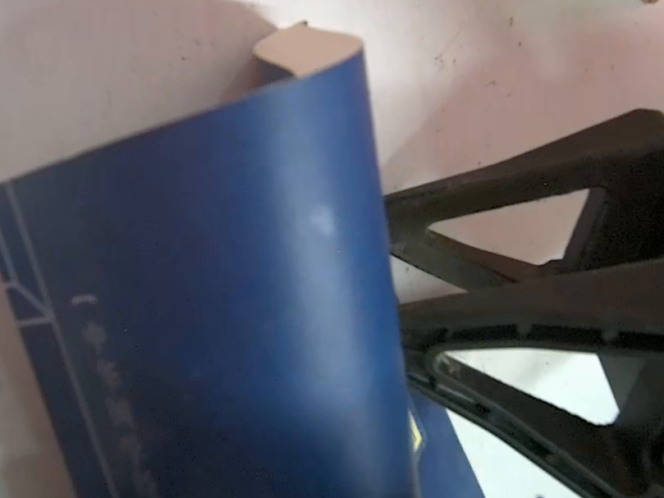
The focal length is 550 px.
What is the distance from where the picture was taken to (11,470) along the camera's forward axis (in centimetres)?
9.2

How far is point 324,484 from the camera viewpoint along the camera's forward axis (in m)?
0.077

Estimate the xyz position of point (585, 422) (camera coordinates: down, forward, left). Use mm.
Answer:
(39, 137, -61)

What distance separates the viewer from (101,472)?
0.080m

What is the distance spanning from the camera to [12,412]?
9.2 centimetres

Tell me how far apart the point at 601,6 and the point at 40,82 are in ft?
0.915

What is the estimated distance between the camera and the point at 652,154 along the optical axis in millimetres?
143

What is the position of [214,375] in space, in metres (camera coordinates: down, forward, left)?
(0.015, 0.070, 0.015)

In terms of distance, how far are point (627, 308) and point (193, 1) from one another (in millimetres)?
106

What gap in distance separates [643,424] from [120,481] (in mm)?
115

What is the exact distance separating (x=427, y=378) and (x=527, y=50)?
147 millimetres

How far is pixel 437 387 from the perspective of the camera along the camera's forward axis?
0.138 metres

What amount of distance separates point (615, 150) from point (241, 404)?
0.118 m

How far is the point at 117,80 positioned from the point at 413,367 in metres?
0.089

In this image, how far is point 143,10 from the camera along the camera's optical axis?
107 mm

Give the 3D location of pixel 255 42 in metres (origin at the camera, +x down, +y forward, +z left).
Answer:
(-0.045, 0.126, 0.018)

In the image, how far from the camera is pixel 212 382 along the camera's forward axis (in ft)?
0.232

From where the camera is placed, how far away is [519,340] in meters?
0.119
